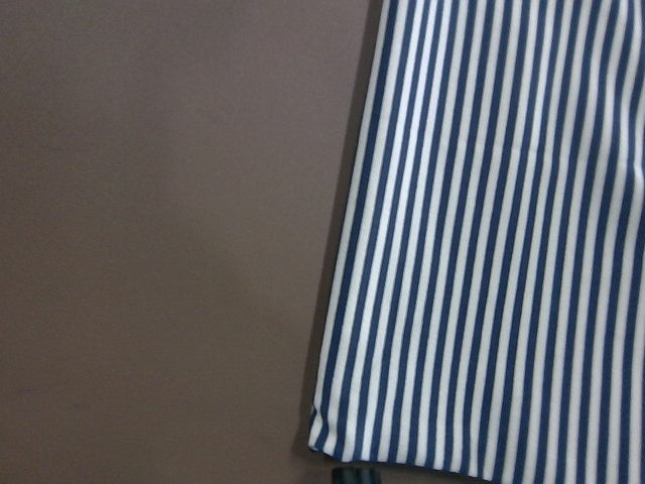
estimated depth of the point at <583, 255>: 16.7 cm
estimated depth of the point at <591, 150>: 16.7 cm
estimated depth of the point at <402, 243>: 16.4 cm
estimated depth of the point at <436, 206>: 16.5 cm
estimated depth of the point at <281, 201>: 16.3 cm
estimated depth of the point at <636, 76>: 16.8 cm
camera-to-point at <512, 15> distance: 16.7 cm
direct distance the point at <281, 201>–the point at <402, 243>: 4.5 cm
